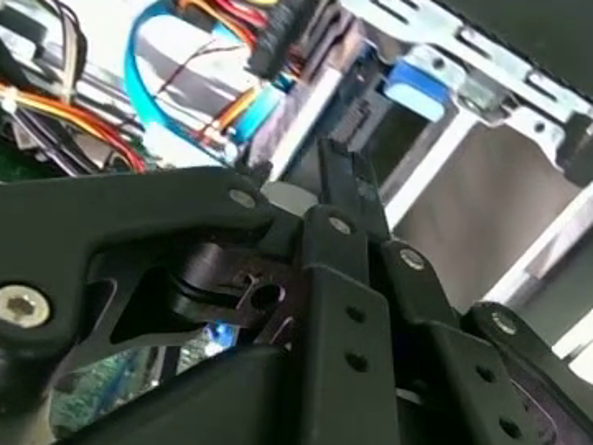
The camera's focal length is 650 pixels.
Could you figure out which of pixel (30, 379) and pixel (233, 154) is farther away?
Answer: pixel (233, 154)
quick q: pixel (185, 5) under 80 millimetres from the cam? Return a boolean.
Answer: false
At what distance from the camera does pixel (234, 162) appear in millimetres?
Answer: about 276 millimetres
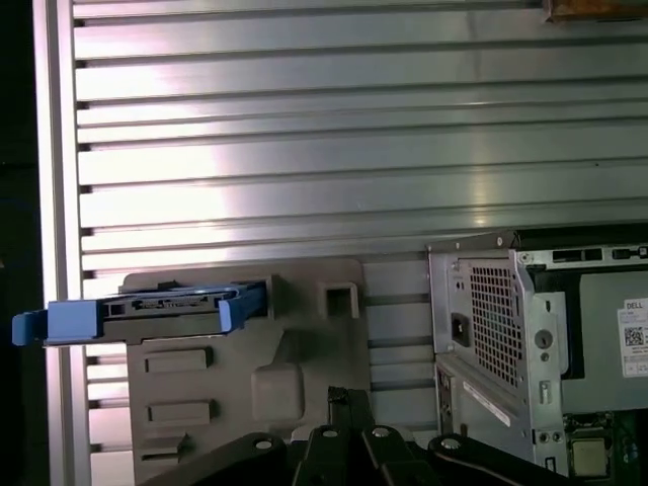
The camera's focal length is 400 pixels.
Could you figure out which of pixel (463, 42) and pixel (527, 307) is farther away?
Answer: pixel (463, 42)
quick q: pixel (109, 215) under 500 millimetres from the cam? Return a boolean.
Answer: true
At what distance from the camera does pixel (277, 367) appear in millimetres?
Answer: about 232 millimetres
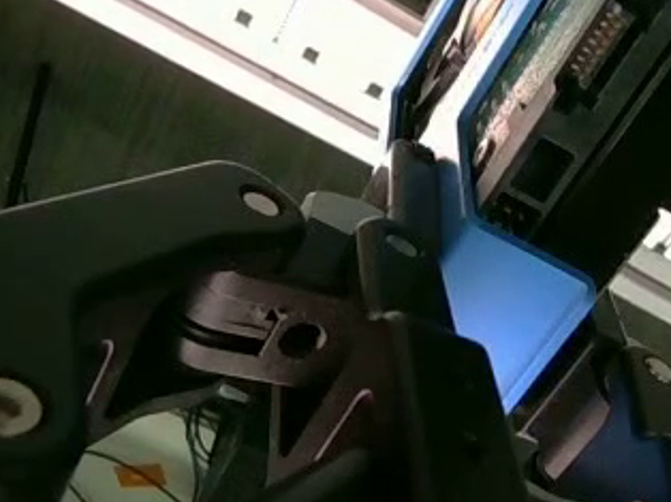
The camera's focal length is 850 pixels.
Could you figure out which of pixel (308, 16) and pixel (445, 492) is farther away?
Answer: pixel (308, 16)
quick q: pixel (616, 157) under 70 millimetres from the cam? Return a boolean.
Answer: false
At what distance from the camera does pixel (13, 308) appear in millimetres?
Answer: about 80 millimetres
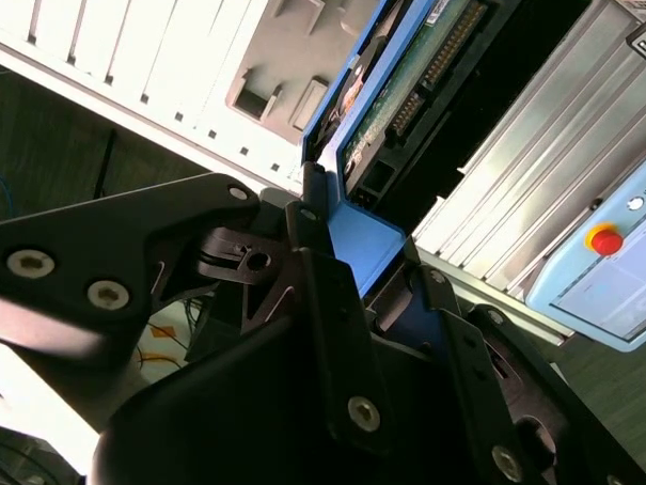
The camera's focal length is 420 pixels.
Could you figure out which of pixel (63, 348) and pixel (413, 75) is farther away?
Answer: pixel (413, 75)
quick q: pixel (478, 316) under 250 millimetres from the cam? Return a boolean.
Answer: true
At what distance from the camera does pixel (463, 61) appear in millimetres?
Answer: about 118 millimetres
